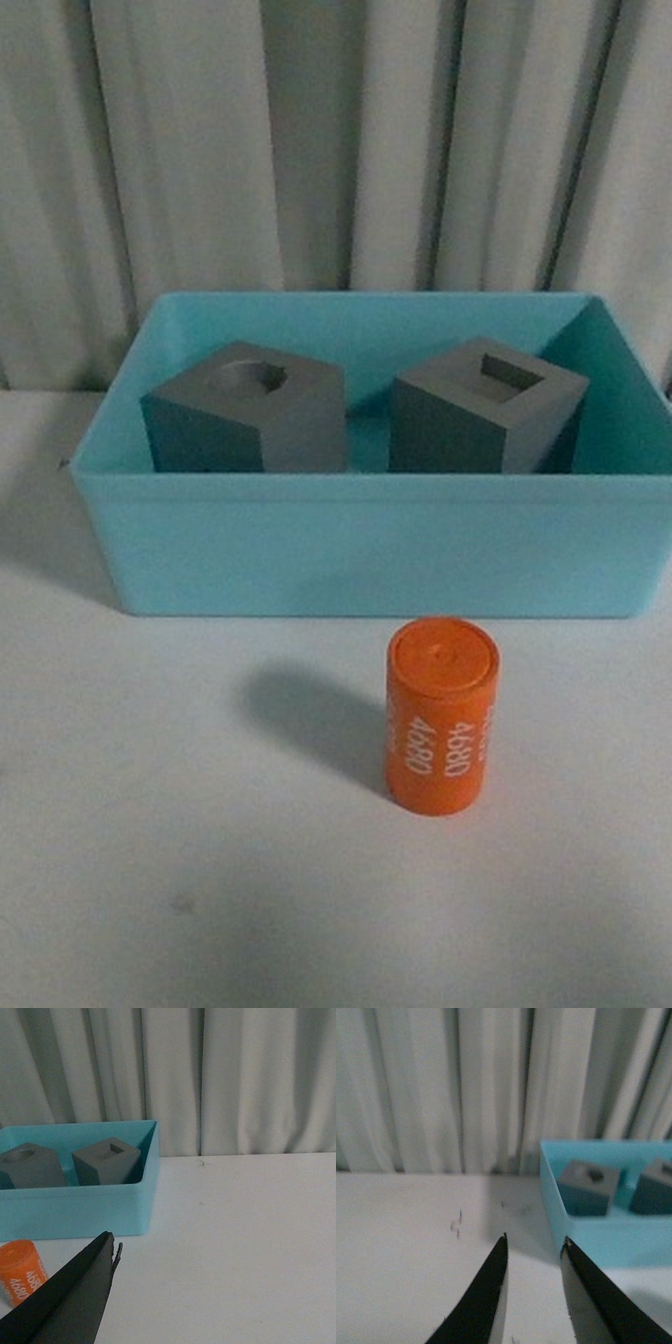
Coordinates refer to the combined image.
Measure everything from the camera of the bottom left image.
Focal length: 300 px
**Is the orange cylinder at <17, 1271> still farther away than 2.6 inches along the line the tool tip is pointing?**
Yes.

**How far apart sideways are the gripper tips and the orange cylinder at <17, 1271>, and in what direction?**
8.2 inches to the left.

